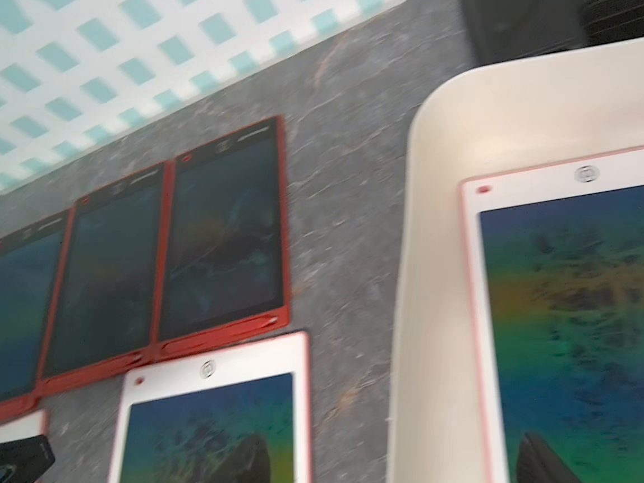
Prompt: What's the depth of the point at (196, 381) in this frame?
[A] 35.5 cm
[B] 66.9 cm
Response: [A]

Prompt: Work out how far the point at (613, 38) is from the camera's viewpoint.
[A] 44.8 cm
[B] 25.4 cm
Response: [B]

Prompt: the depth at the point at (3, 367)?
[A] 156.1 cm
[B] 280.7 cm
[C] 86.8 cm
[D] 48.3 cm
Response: [D]

